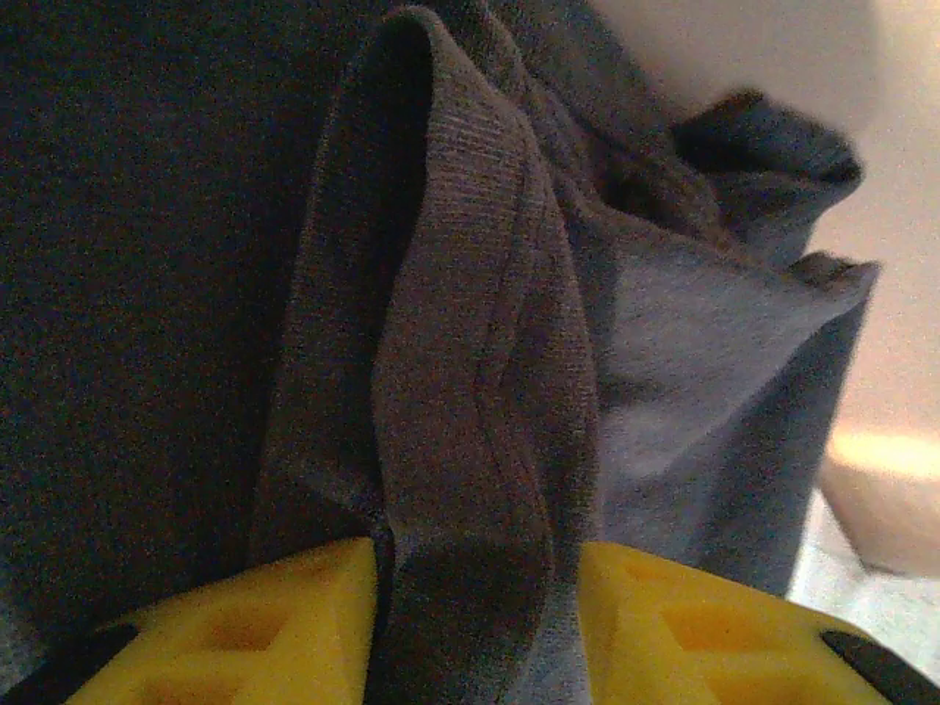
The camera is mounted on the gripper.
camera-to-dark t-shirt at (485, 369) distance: 4 inches
